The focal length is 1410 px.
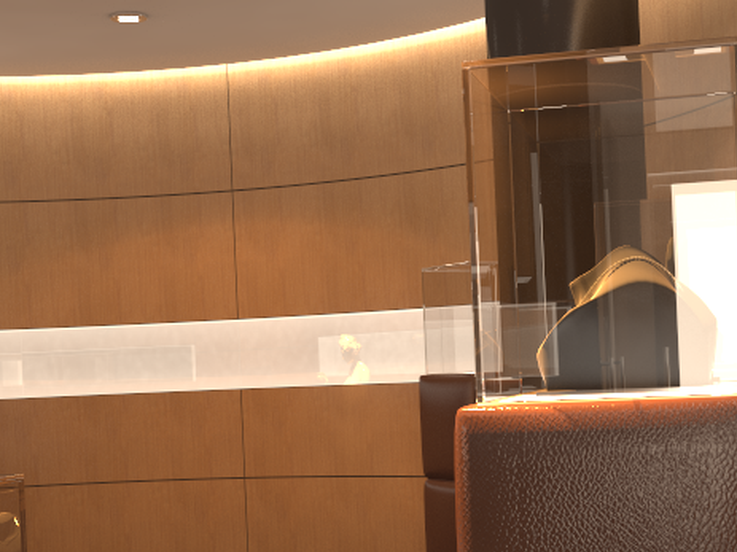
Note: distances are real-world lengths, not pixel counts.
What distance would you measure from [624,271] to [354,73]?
240 inches

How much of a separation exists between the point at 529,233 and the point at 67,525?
669 cm

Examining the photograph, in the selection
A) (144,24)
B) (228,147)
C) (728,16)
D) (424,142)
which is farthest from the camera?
(228,147)

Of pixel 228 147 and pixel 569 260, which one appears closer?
pixel 569 260

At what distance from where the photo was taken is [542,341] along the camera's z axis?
6.64ft

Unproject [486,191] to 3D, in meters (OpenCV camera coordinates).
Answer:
(0.17, -0.12, 2.06)

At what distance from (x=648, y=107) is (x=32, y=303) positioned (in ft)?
22.1

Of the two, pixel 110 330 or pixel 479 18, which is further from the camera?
pixel 110 330

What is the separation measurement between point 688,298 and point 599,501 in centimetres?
31

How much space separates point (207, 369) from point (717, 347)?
644 centimetres

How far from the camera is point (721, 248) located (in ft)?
6.46

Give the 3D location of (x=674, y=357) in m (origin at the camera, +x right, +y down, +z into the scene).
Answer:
(0.43, 0.11, 1.98)

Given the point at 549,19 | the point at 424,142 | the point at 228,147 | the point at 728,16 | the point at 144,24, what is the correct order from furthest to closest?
the point at 228,147 → the point at 424,142 → the point at 144,24 → the point at 728,16 → the point at 549,19

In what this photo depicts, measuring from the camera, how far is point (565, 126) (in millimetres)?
2031

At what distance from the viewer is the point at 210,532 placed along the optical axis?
817 centimetres

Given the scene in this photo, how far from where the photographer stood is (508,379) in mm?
2033

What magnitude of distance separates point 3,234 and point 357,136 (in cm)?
216

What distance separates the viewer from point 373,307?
786 centimetres

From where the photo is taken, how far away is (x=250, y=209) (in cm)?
820

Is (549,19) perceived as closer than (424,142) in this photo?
Yes

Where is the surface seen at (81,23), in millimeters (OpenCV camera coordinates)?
(-1416, -1248, 7102)

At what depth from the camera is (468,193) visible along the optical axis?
2061 millimetres

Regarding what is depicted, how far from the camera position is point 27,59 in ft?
25.8
